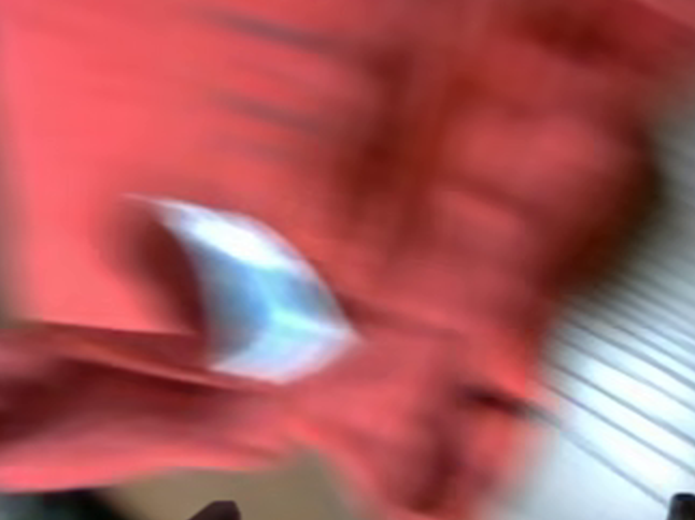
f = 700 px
As far as I can tell, the spot at pixel (304, 82) is 19.8cm from the camera.
As far as I can tell, the spot at pixel (620, 454) is 18.8cm from the camera.
As far as I can tell, the spot at pixel (612, 24) is 15.1cm from the camera.
As far as I can tell, the spot at pixel (554, 357) is 19.5cm from the camera.
As far as I can tell, the spot at pixel (558, 351) is 19.3cm from the camera.
As far as I can tell, the spot at pixel (541, 443) is 20.7cm from the camera.
In this image, the depth of the spot at pixel (642, 114) is roughly 15.7cm.
